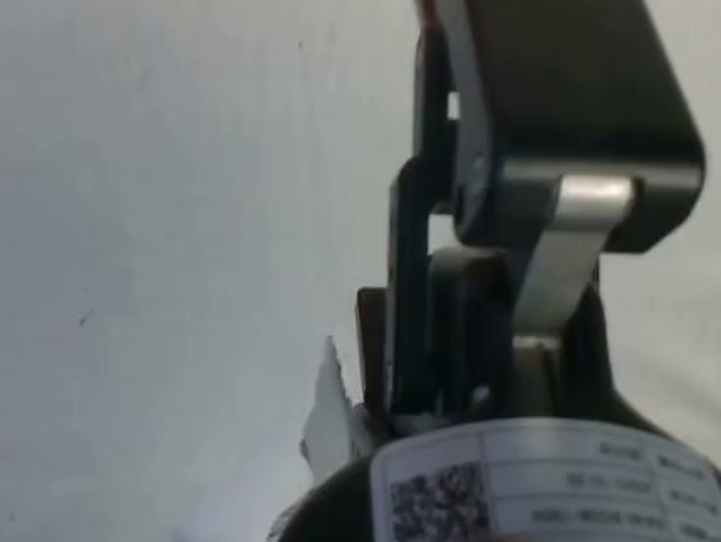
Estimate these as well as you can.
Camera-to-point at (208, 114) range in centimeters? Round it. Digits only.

54

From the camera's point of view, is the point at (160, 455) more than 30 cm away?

Yes.

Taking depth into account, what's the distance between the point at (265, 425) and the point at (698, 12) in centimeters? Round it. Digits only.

38

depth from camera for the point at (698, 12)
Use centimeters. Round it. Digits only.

54

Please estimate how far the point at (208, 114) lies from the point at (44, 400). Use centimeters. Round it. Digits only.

24

